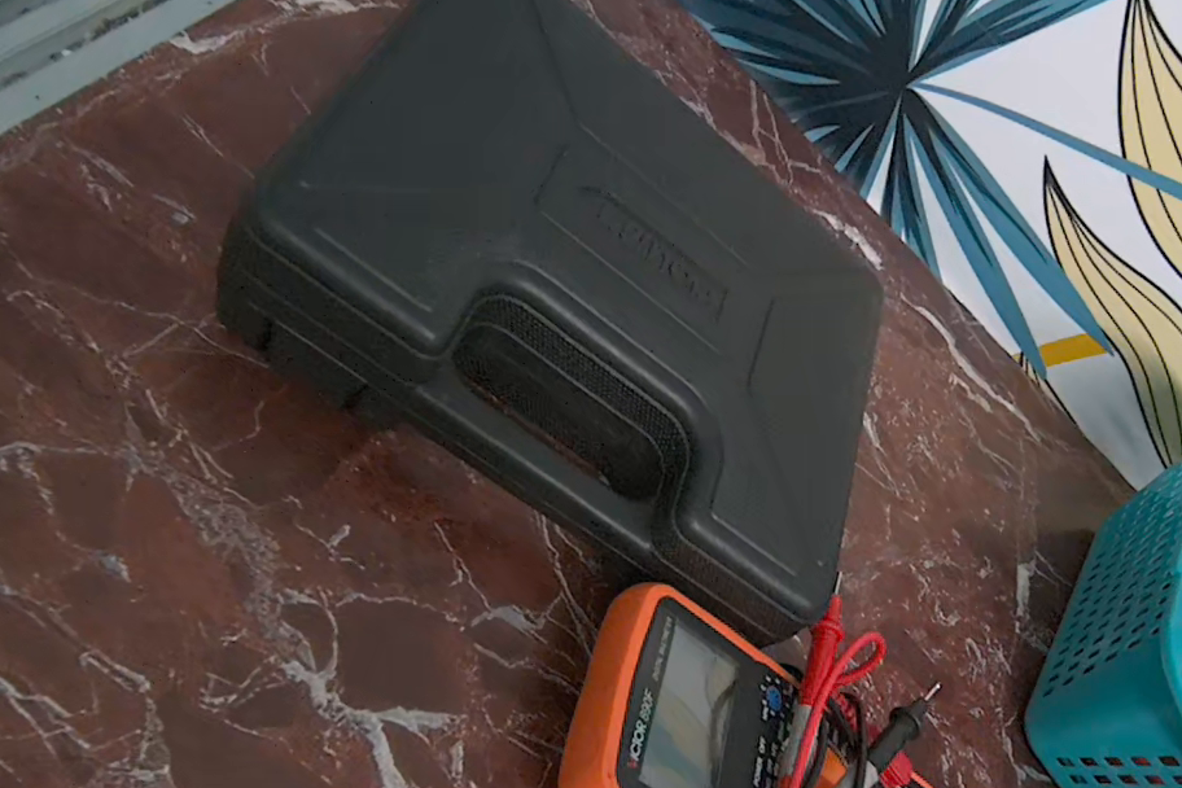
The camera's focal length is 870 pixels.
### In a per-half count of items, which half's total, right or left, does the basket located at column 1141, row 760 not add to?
Left.

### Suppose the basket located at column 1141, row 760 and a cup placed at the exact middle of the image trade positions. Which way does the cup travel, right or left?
Right.

